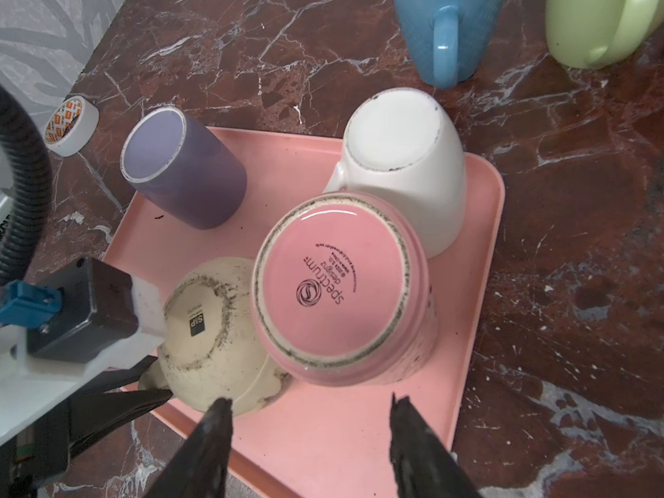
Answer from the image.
From the pink mug at [336, 289], the spot where the purple mug at [180, 176] is lies, in the camera's frame, 12 centimeters left, 7 centimeters up and 13 centimeters forward.
From the camera's view, the hand is located, with respect to the white mug at [400, 142], on the left.
Sliding the pink mug at [336, 289] over to the white mug at [400, 142] would move it in the image in this vertical direction: up.
Compared with the white mug at [400, 142], the purple mug at [180, 176] is, in distance from the camera, farther.
